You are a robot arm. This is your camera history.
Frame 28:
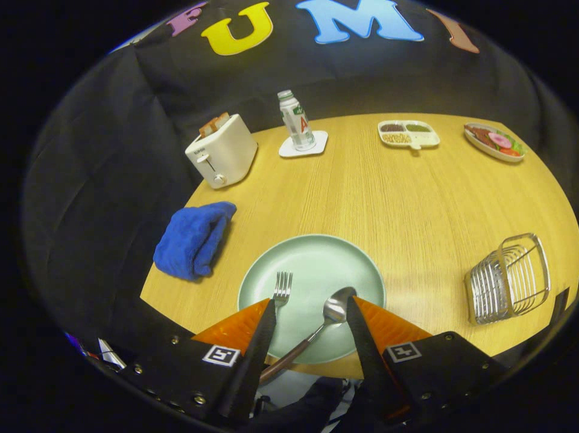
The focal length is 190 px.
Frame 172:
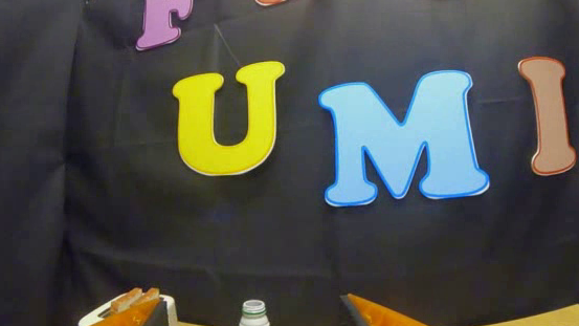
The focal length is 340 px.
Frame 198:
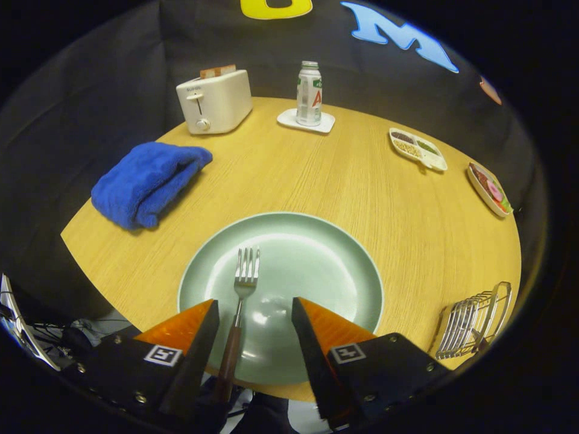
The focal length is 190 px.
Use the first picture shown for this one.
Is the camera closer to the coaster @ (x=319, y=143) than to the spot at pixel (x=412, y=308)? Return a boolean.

false

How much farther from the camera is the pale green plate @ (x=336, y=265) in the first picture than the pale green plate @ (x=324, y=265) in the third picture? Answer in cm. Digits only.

5

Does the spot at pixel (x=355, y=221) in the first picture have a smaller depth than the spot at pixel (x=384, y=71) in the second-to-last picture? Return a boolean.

true

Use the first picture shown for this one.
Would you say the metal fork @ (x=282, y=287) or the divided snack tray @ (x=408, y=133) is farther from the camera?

divided snack tray

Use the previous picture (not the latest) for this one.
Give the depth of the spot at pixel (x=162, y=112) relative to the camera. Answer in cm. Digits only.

76

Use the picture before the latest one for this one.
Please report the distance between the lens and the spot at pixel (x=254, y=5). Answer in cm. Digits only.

75

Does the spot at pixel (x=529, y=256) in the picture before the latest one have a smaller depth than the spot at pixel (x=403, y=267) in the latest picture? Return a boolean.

false

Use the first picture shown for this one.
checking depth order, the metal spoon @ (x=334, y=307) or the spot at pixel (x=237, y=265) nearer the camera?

metal spoon @ (x=334, y=307)

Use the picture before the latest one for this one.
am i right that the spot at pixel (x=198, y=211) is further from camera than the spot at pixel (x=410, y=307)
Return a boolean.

true

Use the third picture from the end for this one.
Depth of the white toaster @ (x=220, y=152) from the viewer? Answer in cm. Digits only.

41

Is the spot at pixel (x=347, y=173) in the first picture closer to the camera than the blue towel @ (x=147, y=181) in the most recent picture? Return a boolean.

false

